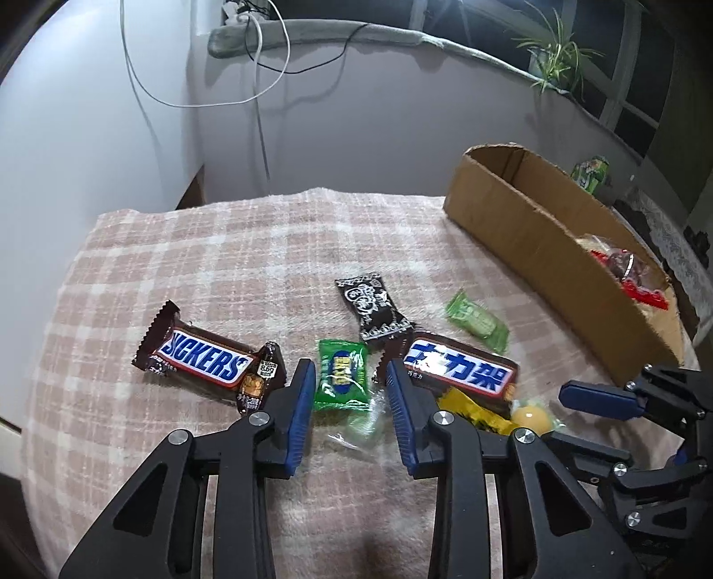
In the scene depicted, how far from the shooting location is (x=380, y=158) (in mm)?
590

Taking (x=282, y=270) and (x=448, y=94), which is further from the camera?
(x=448, y=94)

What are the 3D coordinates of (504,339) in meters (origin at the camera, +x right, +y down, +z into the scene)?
(0.098, 0.027, 0.155)

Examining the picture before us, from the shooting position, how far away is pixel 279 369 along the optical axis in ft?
0.416

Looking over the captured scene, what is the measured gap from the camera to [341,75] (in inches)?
16.57

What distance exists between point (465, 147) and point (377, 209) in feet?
1.768

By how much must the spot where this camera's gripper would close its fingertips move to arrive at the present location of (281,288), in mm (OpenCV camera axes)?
(-42, -40, 31)

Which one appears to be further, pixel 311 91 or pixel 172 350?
pixel 311 91

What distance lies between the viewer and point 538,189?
0.262 metres

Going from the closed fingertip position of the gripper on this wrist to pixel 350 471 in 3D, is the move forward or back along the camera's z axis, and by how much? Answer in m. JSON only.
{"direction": "back", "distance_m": 0.026}

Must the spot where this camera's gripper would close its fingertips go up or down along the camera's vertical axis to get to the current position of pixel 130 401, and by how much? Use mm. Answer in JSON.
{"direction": "down", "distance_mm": 22}

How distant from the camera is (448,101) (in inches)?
18.79

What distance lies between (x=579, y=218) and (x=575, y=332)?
6.65 inches

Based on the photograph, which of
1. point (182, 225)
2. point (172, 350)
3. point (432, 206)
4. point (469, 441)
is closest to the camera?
point (469, 441)

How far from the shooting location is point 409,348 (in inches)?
5.07

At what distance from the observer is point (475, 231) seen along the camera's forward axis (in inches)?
8.20

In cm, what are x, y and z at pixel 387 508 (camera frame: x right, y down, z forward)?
(1.6, 9.4, 9.4)

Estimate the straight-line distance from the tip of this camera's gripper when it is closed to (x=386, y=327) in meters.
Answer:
0.030

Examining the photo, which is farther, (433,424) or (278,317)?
(278,317)

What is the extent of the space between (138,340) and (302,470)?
0.120 metres

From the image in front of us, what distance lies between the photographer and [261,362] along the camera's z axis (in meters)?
0.124

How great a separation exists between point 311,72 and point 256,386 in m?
0.569

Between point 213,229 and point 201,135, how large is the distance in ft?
1.552

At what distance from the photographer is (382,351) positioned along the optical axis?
0.470 feet

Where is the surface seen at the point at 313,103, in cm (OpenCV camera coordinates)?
(-7.8, -40.2, 46.5)

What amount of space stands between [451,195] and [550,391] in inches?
6.75

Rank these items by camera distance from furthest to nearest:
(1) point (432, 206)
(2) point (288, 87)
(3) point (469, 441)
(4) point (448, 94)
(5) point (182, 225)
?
(4) point (448, 94) > (2) point (288, 87) > (1) point (432, 206) > (5) point (182, 225) > (3) point (469, 441)
